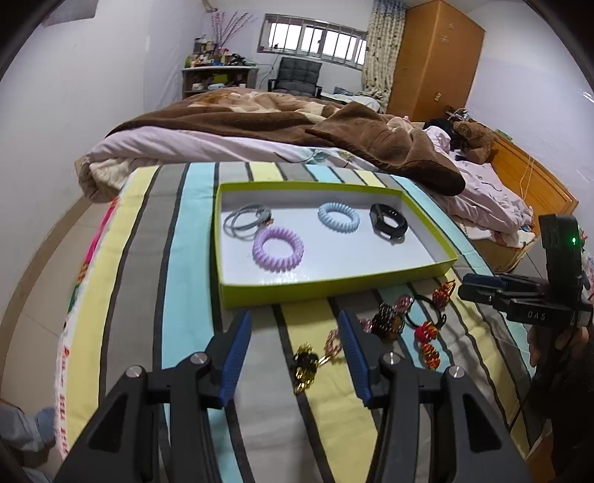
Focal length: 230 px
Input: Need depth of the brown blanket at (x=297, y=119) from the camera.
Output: 704 mm.
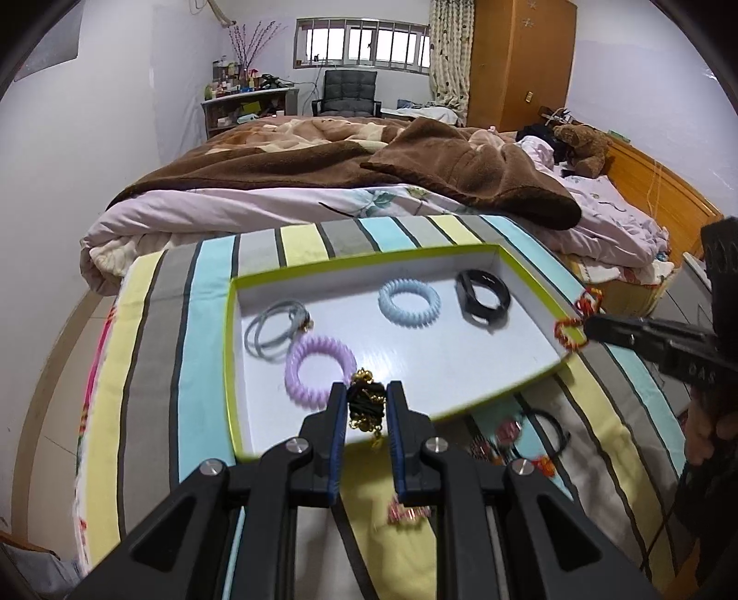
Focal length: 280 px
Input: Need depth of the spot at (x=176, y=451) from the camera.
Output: 145 mm.
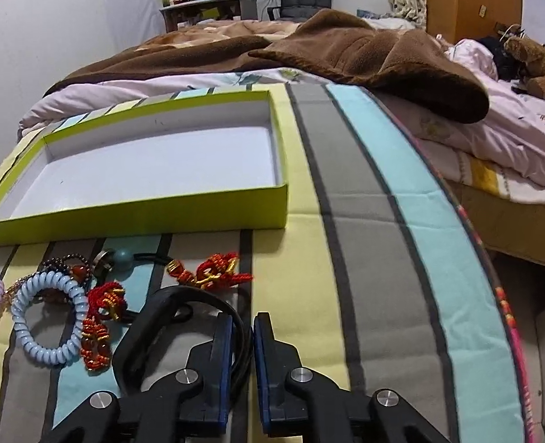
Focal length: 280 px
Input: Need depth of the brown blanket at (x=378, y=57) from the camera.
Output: 468 mm.
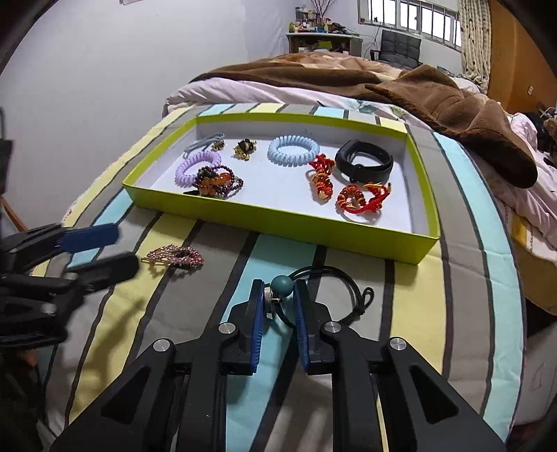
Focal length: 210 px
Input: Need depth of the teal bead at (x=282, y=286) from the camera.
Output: 116 mm.
